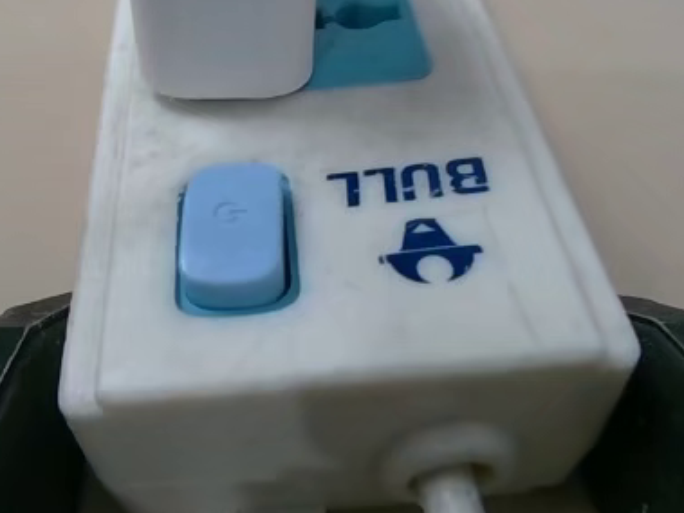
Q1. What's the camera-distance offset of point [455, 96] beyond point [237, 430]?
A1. 0.022m.

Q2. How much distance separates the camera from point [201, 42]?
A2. 0.085m.

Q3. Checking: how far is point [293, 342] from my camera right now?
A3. 0.068m.

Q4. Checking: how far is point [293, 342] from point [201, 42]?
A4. 0.040m.

